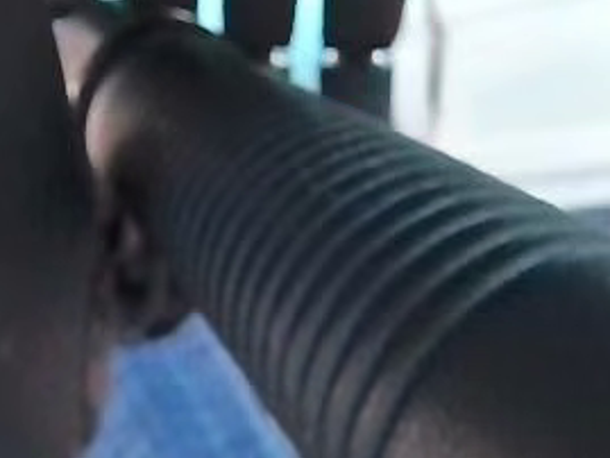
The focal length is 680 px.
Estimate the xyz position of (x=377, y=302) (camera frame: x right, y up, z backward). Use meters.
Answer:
(0.006, -0.006, -0.065)

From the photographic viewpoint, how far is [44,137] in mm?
71

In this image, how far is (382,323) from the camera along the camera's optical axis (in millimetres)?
65

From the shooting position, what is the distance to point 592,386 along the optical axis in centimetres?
5.7

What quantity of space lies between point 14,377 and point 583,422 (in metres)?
0.06

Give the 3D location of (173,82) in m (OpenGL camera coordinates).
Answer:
(-0.018, 0.020, -0.093)

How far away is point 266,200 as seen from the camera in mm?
75

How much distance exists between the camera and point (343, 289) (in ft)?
0.22

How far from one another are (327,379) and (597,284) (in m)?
0.02

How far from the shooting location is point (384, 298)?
6.5 centimetres

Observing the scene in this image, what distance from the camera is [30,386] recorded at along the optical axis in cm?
7.9

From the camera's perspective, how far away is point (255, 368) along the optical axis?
7.5cm

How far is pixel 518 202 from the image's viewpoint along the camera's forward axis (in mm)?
73

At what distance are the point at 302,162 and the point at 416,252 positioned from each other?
17 mm

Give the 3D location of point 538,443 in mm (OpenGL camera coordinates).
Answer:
(16, -15, -56)
